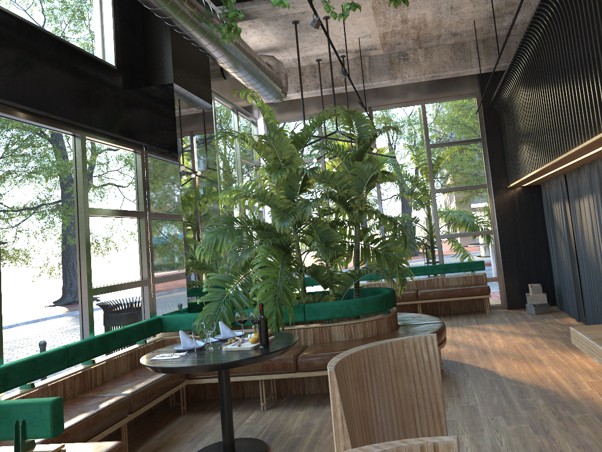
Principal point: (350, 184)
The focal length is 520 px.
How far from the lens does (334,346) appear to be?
4.77 metres

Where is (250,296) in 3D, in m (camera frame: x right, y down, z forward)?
(-0.94, 1.06, 4.90)

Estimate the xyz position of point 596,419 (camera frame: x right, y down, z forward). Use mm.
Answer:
(1734, 1655, 3679)

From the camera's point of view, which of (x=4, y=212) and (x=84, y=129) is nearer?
(x=4, y=212)

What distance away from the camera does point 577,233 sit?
22.3 feet

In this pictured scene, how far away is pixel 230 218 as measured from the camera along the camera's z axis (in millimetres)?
5736

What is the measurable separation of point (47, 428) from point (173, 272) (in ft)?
10.3

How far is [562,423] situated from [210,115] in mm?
4997

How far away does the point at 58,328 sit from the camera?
4117mm

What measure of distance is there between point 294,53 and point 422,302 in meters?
4.52

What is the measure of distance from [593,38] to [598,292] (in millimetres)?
3368

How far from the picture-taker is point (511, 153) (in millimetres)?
8334

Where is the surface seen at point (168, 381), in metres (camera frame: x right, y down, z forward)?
(-1.51, 1.64, 4.34)

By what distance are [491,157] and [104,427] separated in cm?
715

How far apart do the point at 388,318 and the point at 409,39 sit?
470 centimetres

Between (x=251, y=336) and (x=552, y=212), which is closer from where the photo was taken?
(x=251, y=336)

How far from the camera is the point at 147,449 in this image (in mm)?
3962

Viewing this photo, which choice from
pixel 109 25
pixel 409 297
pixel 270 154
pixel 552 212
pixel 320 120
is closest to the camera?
pixel 109 25

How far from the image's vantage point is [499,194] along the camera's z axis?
8.91 meters

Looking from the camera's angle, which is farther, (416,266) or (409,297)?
(416,266)

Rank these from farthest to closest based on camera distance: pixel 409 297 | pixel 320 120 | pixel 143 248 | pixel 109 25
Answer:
pixel 409 297 → pixel 320 120 → pixel 143 248 → pixel 109 25

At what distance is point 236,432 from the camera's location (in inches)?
163

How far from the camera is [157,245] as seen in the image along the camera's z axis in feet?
17.9
